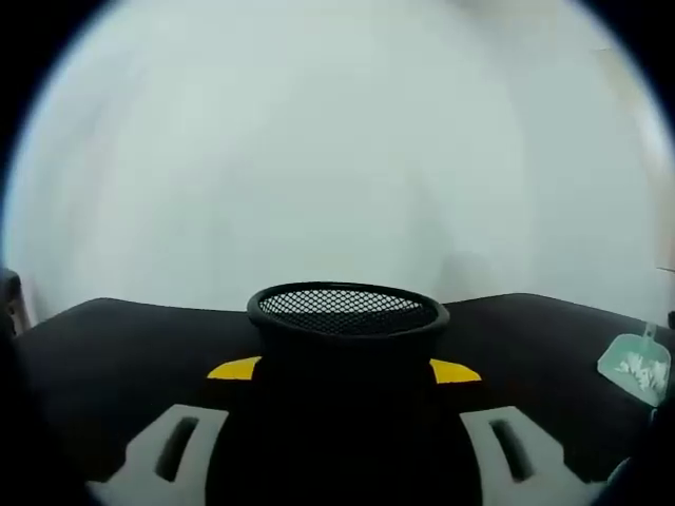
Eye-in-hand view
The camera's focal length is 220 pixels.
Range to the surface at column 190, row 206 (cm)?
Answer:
Approximately 29.1 cm.
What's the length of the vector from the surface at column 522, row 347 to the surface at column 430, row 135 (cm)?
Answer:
It's about 44.2 cm.
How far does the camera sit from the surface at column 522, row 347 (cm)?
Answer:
About 21.1 cm from the camera.
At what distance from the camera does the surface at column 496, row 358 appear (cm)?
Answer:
I'd estimate 19.6 cm.
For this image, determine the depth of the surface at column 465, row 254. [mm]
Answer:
It's 469 mm away.
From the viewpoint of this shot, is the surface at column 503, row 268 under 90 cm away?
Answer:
yes
